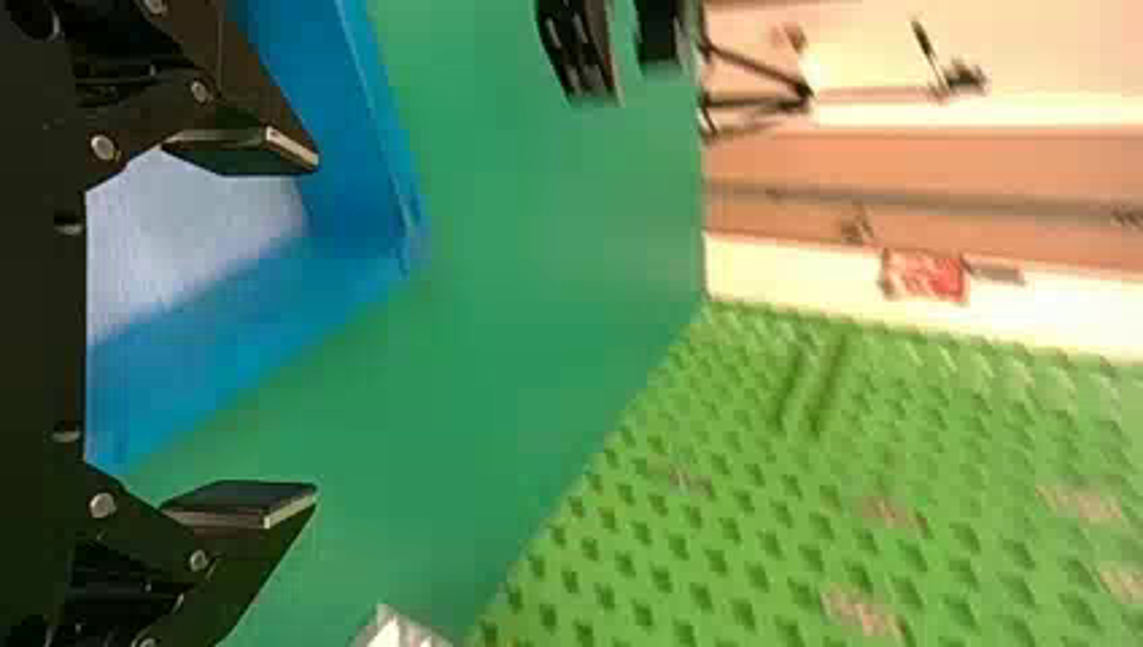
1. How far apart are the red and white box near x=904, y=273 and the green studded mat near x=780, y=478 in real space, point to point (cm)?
83.2
